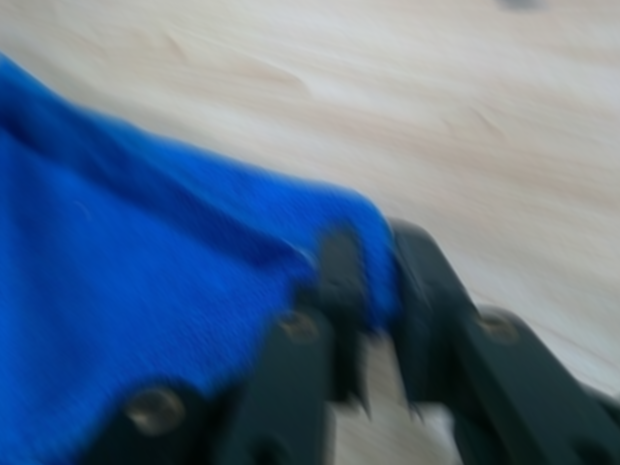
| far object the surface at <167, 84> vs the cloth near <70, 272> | The surface at <167, 84>. |
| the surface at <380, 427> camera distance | 11.9 cm. |
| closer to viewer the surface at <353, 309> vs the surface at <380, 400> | The surface at <353, 309>. |
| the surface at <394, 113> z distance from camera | 17.1 cm. |
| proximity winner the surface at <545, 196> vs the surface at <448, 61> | The surface at <545, 196>. |
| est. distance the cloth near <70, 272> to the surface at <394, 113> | 13.7 cm. |
